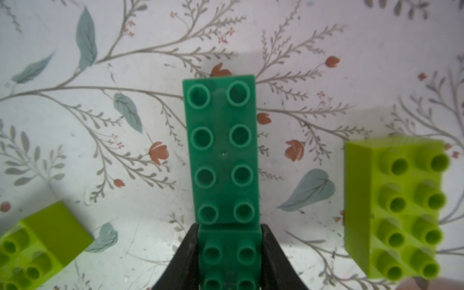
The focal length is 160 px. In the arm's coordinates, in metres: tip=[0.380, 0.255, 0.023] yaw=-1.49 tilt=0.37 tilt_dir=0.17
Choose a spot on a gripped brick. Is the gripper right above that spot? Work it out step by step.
Gripped brick: at (230, 253)
Spot straight below the gripper: (231, 234)
Error right in the image: about 0.000 m
Error up in the image: about 0.002 m
Image right, in the arm's axes = (cos(yaw), sin(yaw)) = (cos(-1.49), sin(-1.49)) = (0.081, -0.997)
Image up, in the arm's axes = (-sin(yaw), cos(yaw)) = (0.997, 0.081)
Move = error right * image right + error up * image up = 0.000 * (0.081, -0.997) + 0.002 * (0.997, 0.081) = (0.002, 0.000) m
Goal = tip + move = (0.380, 0.255) + (0.002, 0.000) = (0.382, 0.255) m
Distance to move = sqrt(0.002^2 + 0.000^2) = 0.002 m
Lined up (within 0.02 m)? 0.002 < 0.02, so yes
